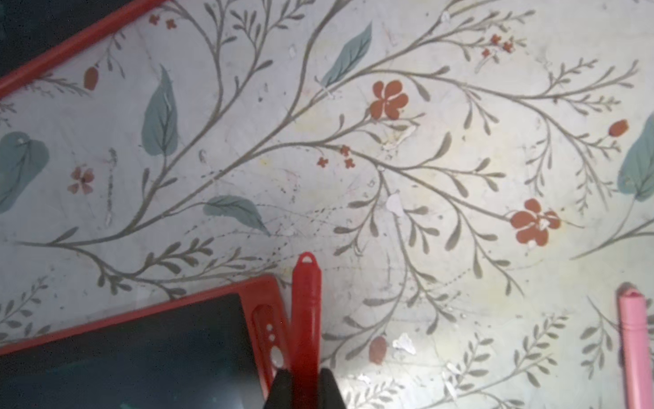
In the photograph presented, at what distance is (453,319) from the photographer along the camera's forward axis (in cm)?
12.4

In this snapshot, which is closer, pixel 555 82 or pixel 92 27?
pixel 92 27

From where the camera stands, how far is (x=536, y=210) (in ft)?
0.42

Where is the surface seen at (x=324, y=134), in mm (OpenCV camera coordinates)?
(-2, -26, 119)

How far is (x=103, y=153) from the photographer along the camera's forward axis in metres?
0.11

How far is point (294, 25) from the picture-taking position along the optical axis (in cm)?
11.8

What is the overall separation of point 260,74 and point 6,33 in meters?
0.09

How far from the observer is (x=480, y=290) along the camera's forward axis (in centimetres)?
12.5

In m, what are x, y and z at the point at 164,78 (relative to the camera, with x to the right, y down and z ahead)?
(-0.063, -0.046, 0.113)

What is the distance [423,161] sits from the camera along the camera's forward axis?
0.404 ft

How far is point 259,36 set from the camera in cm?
11.6

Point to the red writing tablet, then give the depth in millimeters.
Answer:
(82,387), 106 millimeters

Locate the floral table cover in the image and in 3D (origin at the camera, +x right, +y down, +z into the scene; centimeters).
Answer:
[429, 132], at (4.0, -2.6, 12.3)

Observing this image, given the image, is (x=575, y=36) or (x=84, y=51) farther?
(x=575, y=36)

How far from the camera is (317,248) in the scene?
0.12 m

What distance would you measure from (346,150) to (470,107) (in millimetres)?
52

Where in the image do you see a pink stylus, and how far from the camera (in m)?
(637, 373), 0.128 m

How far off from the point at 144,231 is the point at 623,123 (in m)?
0.20

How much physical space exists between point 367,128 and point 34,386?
159 mm
